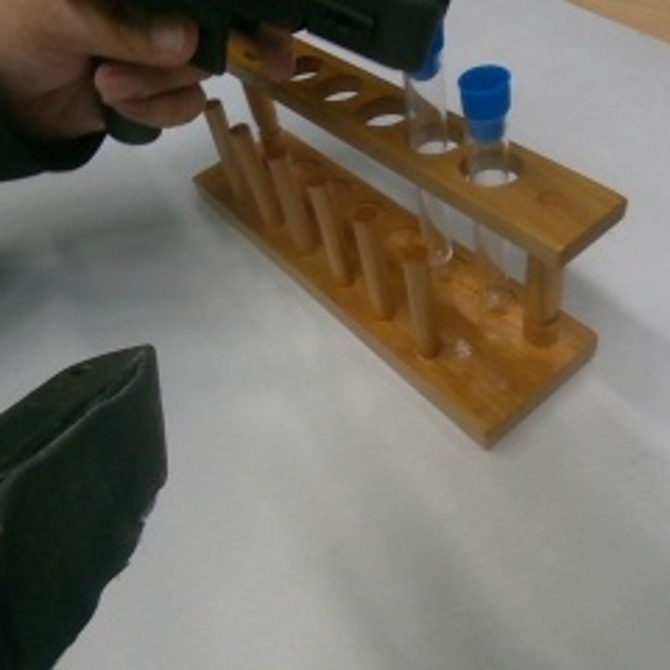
- how long is the blue cap at (x=484, y=82) actually, not in the image
I need it in metres. Answer in a sentence.
- I'd guess 0.022 meters.
- How wide must the gripper open to fit around the blue cap at (x=484, y=82)? I need it in metres. Tell me briefly.
- Roughly 0.015 meters.
- Please compute the straight-line distance between the blue cap at (x=484, y=82) and the two-tier wooden test-tube rack at (x=484, y=361). I need it in metres. Tell me briefly.
- 0.110 meters or so.
